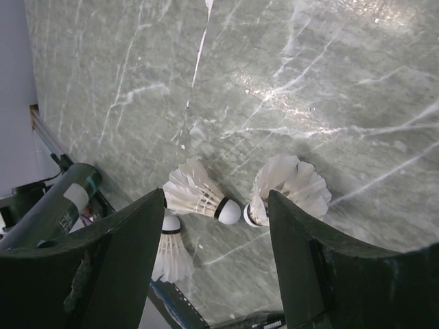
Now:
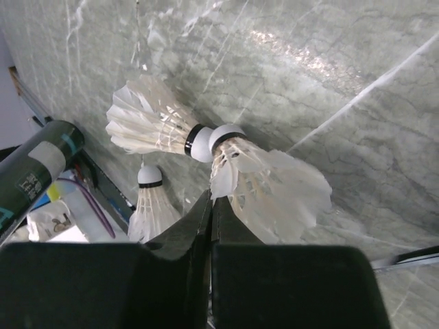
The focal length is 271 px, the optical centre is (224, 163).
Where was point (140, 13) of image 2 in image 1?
[187, 114]
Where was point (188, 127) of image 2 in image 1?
[218, 199]
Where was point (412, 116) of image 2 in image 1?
[361, 218]
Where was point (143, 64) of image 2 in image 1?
[182, 145]
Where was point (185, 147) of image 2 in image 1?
[215, 213]
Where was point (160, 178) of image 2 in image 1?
[179, 226]
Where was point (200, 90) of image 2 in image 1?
[228, 173]
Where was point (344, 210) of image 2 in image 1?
hidden
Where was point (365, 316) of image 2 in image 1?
on the gripper
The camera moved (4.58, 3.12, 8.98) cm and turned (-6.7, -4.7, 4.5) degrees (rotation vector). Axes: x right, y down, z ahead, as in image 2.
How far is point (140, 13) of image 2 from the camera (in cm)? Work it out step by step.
In image 1: (187, 114)
Lens distortion: small
With the camera's turn undone = (187, 114) rotated by (6.7, 4.7, -4.5) degrees = (204, 83)
Disparity in y = 83 − 13 = 70 px
Pixels from centre = 83 − 163 = -80 px
Depth = (focal length × move down − pixels from centre × move ahead) / disparity = (271 × 3.12 − (-80) × 8.98) / 70 = (845.52 − (-718.4)) / 70 = 1563.92 / 70 = 22.3 cm
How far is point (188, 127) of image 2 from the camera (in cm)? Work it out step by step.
In image 1: (218, 199)
Lens distortion: small
With the camera's turn undone = (218, 199) rotated by (6.7, 4.7, -4.5) degrees = (242, 167)
Disparity in x = 242 − 188 = 54 px
Pixels from centre = 242 − 224 = 18 px
Depth = (focal length × move right − pixels from centre × move ahead) / disparity = (271 × 4.58 − 18 × 8.98) / 54 = (1241.18 − 161.64) / 54 = 1079.54 / 54 = 20.0 cm
